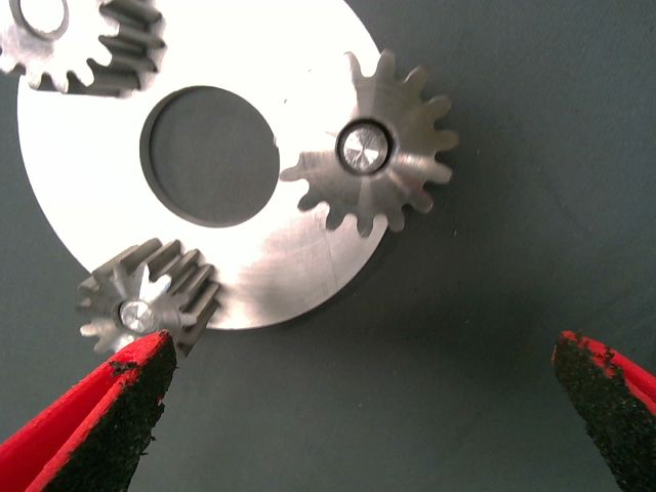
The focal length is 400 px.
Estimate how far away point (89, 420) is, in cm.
6.5
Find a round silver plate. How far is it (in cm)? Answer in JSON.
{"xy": [279, 261], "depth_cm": 15.2}
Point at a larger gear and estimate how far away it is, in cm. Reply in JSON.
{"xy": [78, 46], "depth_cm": 10.5}
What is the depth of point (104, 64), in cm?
10.6
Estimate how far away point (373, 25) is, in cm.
12.9
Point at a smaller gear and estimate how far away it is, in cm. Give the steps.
Pixel: (370, 163)
Opposite edges: (356, 217), (391, 52)
Apparent span = sqrt((391 - 356)^2 + (217 - 52)^2) = 169 px
True span: about 4.4 cm
Depth = focal length * true span / apparent span = 400 * 4.4 / 169 = 10.4 cm
